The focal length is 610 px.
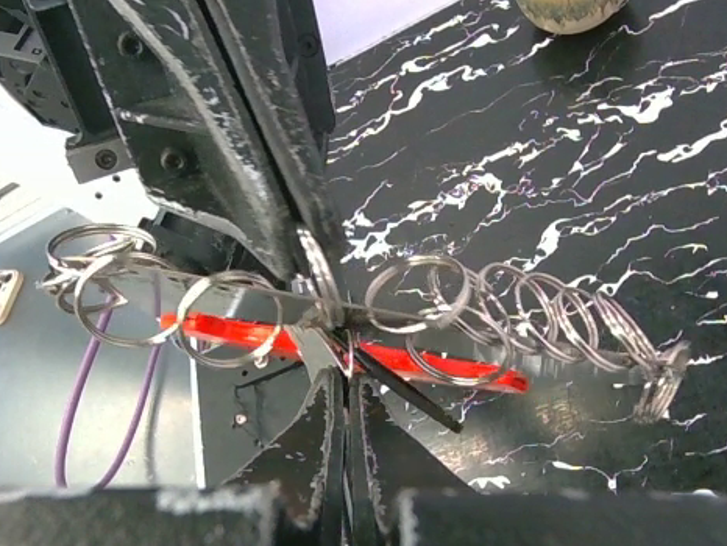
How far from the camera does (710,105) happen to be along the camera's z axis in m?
0.485

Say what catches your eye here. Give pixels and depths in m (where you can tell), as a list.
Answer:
- keyring (228, 322)
- keys (660, 372): 0.399 m

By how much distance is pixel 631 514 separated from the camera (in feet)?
0.110

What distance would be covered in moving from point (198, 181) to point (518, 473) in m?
0.338

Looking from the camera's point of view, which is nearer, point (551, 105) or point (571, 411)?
point (571, 411)

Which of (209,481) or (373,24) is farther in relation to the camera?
(373,24)

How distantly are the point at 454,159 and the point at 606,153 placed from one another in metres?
0.130

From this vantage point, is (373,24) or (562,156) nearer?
(562,156)

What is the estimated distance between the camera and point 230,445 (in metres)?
0.516

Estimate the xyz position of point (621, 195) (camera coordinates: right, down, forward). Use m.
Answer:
(0.201, -0.060, 0.481)

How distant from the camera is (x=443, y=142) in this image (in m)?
0.579

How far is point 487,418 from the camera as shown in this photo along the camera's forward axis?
17.43 inches

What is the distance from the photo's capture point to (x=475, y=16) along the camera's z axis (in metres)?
0.640

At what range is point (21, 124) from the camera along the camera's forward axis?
417 mm

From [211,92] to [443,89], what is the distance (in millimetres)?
527

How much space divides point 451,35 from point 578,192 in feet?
0.804

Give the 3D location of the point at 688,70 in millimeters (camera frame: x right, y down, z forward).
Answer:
(265, -165, 507)

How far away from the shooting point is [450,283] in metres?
0.509
